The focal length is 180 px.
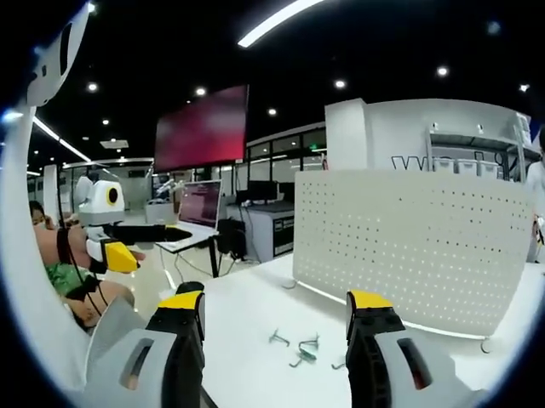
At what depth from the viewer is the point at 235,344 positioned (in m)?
0.300

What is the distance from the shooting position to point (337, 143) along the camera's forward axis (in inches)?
104.33

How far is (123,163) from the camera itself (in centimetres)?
436.0

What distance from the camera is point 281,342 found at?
0.313 m

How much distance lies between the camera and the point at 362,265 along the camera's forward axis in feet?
1.329

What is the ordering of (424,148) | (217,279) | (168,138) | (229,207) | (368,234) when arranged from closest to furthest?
(368,234)
(217,279)
(168,138)
(424,148)
(229,207)

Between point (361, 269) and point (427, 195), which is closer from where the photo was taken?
point (427, 195)

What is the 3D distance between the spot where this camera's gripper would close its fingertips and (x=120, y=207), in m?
0.273

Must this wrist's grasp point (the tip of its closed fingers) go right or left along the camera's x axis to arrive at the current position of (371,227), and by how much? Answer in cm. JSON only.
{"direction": "right", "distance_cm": 21.8}

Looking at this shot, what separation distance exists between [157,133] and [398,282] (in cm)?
123.2

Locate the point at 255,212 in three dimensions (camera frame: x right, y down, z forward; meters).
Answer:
(-0.281, 0.038, 2.621)

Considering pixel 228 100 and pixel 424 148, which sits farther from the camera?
pixel 424 148

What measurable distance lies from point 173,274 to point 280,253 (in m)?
1.543

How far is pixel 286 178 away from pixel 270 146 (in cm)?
113.7

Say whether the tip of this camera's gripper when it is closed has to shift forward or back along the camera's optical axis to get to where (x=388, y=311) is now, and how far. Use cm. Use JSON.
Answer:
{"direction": "back", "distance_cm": 6.2}

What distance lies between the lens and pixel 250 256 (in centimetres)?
275.8

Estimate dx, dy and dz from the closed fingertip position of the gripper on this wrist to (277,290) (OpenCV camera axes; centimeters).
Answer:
(-0.5, 20.3, 41.2)

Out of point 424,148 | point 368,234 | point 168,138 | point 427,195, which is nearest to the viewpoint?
point 427,195

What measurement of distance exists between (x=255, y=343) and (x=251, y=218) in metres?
2.394

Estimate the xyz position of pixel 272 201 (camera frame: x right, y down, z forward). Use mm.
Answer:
(-62, -169, 3589)

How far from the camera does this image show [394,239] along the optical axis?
33.9cm

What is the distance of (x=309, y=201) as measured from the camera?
1.710 ft

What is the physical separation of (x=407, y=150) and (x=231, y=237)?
9.878 feet

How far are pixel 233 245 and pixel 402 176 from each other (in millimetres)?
2623

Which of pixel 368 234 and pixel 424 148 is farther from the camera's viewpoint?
pixel 424 148

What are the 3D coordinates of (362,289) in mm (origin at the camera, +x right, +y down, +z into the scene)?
(231, 210, 404)

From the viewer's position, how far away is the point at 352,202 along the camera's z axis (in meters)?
0.417
